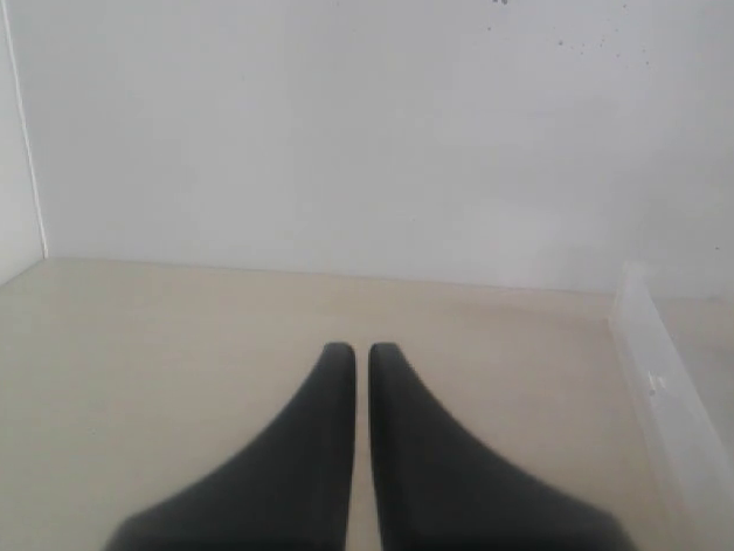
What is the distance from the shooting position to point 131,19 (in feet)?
1.870

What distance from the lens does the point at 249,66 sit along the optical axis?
0.573 m

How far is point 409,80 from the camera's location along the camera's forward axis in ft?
1.841

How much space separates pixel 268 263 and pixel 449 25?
1.065 ft

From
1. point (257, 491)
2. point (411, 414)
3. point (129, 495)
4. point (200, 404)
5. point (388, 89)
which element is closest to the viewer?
point (257, 491)

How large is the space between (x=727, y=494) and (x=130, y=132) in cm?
61.9

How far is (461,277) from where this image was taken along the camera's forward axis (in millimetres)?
652

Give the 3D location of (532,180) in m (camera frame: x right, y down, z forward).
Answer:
(0.171, -0.098, 0.591)

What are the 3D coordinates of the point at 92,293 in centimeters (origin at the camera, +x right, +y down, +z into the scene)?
(-29.7, 1.9, 63.0)

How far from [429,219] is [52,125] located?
428 millimetres

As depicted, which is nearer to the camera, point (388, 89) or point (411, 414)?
point (411, 414)

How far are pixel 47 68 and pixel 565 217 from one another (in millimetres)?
569

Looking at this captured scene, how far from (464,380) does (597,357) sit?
137 millimetres

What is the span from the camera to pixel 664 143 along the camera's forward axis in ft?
1.847

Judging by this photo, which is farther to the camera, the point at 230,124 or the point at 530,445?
the point at 230,124

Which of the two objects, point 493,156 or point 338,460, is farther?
point 493,156

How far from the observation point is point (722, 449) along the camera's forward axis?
418 mm

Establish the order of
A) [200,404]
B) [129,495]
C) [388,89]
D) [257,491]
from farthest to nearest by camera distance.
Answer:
[388,89]
[200,404]
[129,495]
[257,491]

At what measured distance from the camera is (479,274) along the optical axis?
2.125ft

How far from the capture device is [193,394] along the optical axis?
1.559 feet

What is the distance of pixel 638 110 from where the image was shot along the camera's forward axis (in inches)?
21.73

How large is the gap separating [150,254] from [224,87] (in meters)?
0.227

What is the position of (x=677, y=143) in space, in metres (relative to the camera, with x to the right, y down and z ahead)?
(0.302, -0.129, 0.562)
